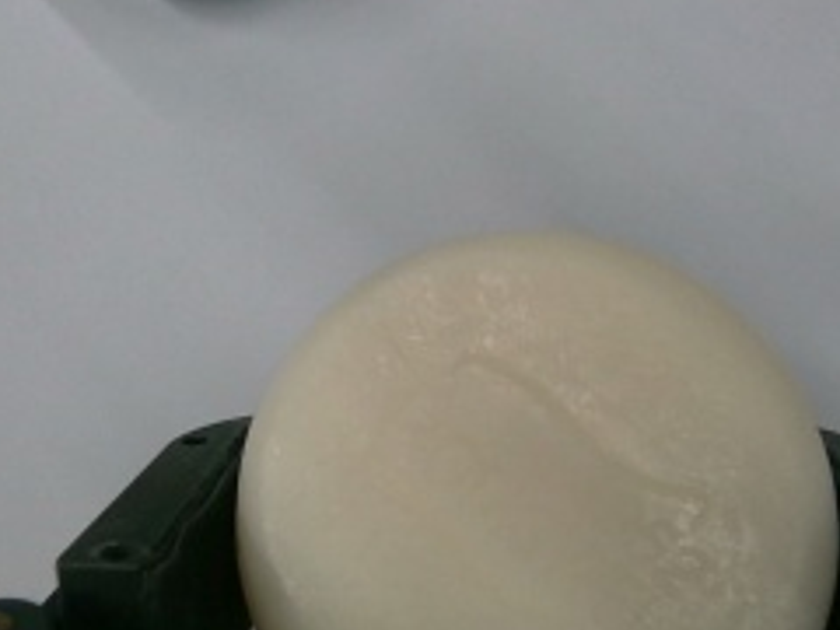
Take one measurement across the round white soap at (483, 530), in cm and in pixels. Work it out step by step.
Physical span ~ 5.9 cm
Edge pixels: (239, 530), (834, 530)
Apparent span = 834 - 239 = 595 px
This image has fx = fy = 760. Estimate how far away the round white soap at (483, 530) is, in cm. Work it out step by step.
Distance from the camera = focal length * physical span / apparent span = 760 * 5.9 / 595 = 7.5 cm
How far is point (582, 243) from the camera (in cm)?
8.0
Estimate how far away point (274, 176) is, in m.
0.135
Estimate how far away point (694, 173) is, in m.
0.133
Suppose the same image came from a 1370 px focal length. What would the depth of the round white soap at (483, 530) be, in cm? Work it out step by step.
Distance from the camera = focal length * physical span / apparent span = 1370 * 5.9 / 595 = 13.6 cm
